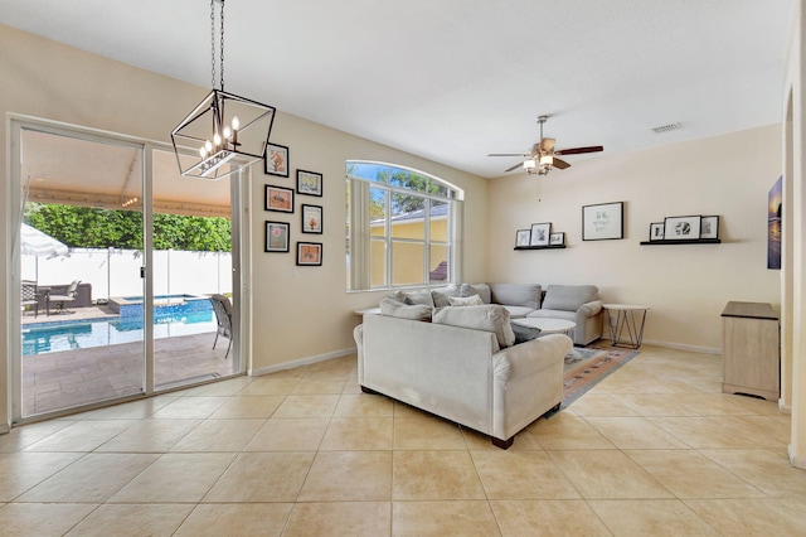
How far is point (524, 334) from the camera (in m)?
2.721
